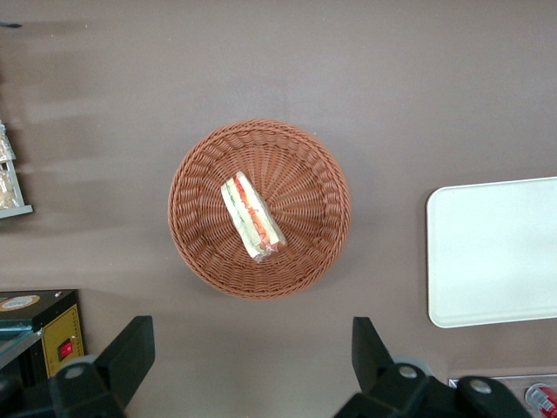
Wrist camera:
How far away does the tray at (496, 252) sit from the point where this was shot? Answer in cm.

about 61 cm

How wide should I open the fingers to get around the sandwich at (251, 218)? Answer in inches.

about 2 in

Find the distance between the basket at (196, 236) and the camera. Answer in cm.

about 58 cm

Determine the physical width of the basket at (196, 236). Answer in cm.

about 29 cm

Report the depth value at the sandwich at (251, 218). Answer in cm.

about 50 cm

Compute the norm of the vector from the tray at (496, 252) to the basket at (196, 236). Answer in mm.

about 538 mm

